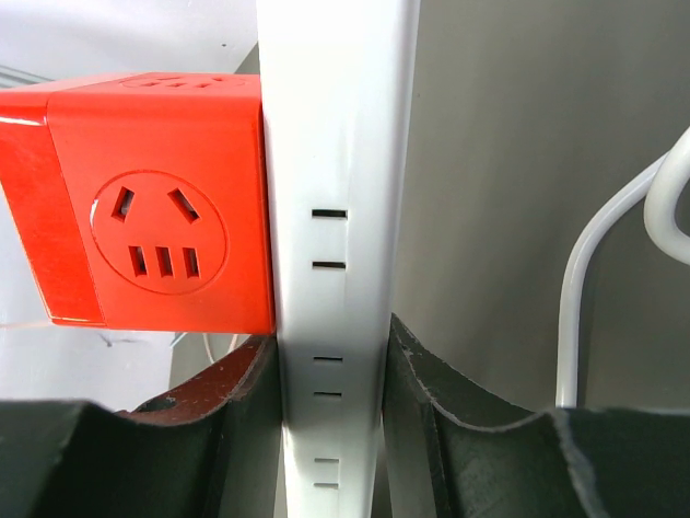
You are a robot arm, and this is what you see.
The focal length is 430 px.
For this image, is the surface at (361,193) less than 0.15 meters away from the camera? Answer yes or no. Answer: yes
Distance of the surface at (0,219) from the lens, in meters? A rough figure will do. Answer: about 0.77 meters
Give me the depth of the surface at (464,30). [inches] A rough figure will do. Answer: about 10 inches
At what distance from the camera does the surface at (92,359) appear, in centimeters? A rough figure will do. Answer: about 84 centimeters
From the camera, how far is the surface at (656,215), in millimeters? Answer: about 142 millimeters
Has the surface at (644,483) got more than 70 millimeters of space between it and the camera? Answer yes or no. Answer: no
